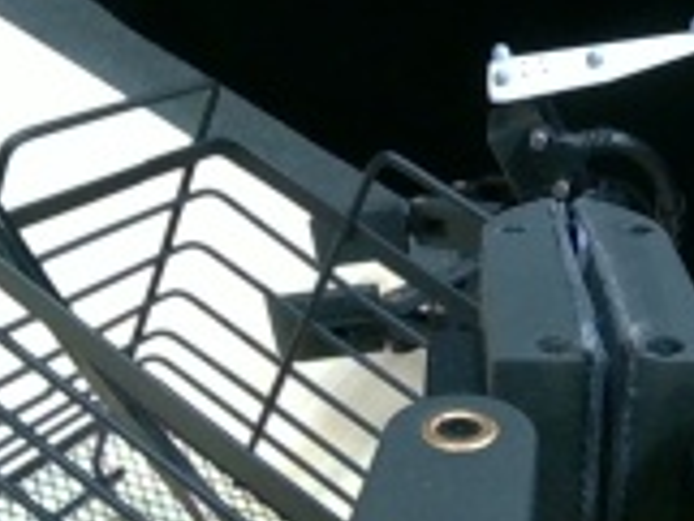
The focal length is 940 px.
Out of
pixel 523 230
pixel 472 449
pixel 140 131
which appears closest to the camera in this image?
pixel 472 449

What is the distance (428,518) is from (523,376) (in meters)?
0.022

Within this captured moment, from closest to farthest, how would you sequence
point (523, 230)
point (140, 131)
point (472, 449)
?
point (472, 449) → point (523, 230) → point (140, 131)

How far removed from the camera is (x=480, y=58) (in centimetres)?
130.9

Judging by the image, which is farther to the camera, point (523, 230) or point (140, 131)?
point (140, 131)

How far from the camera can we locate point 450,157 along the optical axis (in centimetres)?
140.9

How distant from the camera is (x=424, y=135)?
1.419m

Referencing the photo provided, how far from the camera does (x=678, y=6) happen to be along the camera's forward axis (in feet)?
3.674

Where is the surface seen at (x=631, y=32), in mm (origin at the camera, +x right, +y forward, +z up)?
(370, 1167, 297)

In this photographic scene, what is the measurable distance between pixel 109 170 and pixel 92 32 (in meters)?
1.440

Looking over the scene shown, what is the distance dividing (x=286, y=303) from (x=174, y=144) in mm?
192

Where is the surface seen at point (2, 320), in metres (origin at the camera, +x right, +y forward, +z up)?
(-0.121, 0.357, -0.021)

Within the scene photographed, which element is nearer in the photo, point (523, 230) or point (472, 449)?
point (472, 449)

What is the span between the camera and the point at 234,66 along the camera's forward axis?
1572 mm

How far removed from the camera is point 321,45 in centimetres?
145.6

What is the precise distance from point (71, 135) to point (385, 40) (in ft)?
3.208

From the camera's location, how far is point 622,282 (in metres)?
0.089

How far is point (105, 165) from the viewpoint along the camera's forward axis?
1.494 feet

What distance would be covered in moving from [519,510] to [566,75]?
0.901 ft

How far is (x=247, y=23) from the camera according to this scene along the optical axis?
151.8 centimetres

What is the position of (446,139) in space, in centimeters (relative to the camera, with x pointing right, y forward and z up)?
(15.3, 140.1, 18.2)

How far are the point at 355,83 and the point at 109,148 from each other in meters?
1.015
